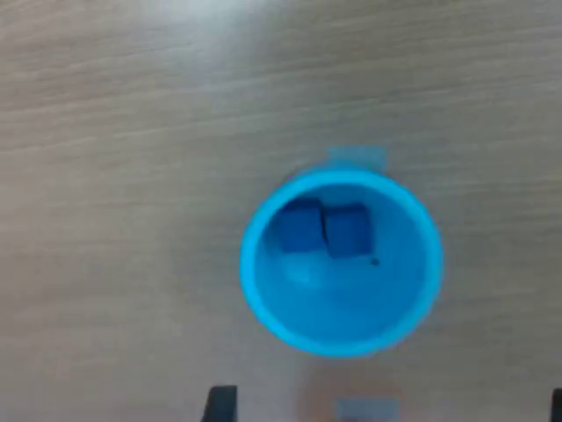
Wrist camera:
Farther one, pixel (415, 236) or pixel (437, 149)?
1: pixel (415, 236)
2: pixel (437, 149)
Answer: 2
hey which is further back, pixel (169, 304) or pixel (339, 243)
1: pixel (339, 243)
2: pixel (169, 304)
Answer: 2
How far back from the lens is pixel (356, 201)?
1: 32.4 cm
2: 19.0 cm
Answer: 1
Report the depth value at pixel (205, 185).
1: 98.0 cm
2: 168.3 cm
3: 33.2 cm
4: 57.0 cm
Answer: 3
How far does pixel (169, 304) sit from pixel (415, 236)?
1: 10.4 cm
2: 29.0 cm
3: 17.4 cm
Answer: 3
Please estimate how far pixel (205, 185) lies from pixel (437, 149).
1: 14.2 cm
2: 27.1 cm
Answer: 1
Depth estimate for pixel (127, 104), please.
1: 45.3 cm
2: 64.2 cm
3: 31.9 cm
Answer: 3
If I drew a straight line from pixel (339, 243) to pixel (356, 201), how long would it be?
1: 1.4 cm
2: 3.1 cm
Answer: 2
